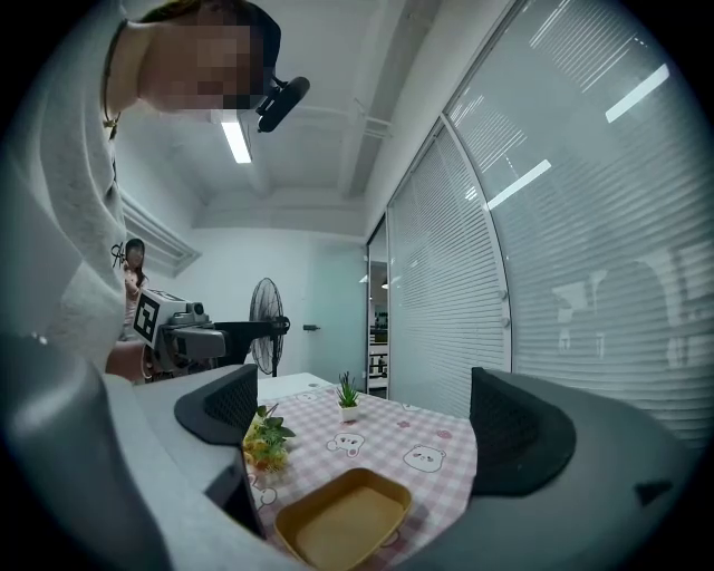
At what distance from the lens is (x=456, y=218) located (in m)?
0.778

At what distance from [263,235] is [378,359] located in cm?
265.9

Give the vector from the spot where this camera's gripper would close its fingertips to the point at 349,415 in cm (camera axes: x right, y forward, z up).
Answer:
(-1.8, 30.6, -31.7)

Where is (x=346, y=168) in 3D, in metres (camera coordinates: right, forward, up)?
(-0.184, 2.288, 1.805)

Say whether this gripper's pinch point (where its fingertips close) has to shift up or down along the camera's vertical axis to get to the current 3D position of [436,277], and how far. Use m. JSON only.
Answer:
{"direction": "up", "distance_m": 0.106}

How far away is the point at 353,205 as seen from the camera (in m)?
2.873

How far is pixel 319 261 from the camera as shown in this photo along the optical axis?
8.126 feet

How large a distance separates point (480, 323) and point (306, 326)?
2062 millimetres

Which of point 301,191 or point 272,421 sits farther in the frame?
point 301,191

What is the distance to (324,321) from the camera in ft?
7.535

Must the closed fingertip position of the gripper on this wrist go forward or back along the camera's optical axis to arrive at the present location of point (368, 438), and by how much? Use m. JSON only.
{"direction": "forward", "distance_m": 0.221}

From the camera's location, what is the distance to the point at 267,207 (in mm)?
2554

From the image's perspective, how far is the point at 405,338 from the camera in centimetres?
124.2

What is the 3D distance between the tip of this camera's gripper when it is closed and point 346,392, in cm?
42.3

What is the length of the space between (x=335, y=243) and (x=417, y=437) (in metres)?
2.554

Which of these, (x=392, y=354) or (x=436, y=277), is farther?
(x=392, y=354)

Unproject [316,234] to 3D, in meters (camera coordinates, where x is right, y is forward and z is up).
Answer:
(-0.669, 2.576, 0.818)

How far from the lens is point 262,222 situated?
2.474 meters

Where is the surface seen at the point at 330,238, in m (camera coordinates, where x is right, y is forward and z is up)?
(-0.439, 2.604, 0.765)

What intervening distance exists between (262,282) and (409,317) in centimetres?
119.4

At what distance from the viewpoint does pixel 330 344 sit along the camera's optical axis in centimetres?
225.0

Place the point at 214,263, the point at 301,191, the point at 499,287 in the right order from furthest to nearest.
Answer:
the point at 301,191 → the point at 214,263 → the point at 499,287

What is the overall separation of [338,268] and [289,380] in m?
1.930

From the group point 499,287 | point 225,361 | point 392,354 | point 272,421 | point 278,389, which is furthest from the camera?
point 392,354

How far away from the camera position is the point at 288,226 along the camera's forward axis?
253.5 centimetres

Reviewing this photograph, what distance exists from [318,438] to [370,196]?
282.7 cm

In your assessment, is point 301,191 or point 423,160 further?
point 301,191
